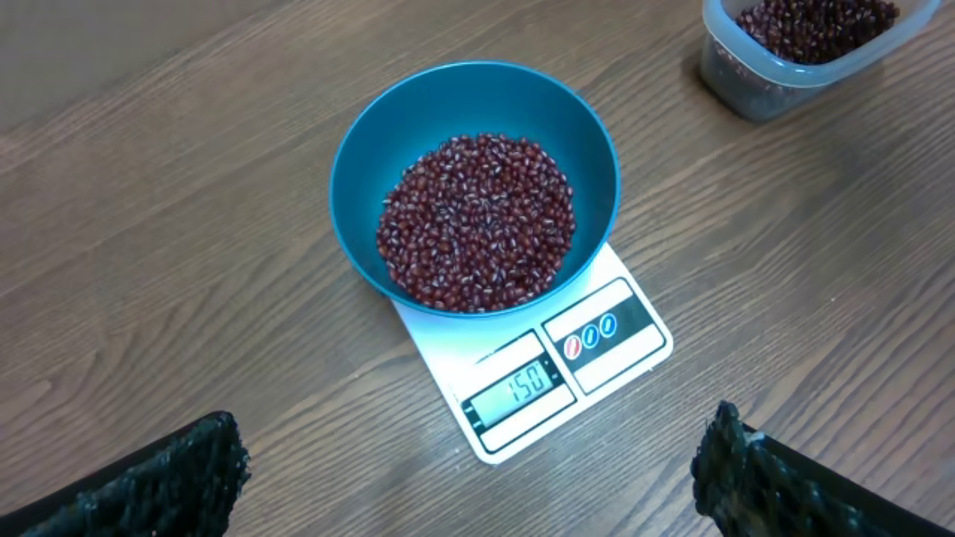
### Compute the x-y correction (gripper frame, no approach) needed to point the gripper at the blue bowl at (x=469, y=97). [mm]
Left: 7 millimeters and up: 33 millimeters.

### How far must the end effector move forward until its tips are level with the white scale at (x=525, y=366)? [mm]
190 millimeters.

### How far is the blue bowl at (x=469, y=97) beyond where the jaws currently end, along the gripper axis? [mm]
274 millimeters.

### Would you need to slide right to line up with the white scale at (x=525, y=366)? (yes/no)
Yes.

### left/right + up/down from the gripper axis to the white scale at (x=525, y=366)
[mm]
Right: 31 millimeters and down: 127 millimeters.

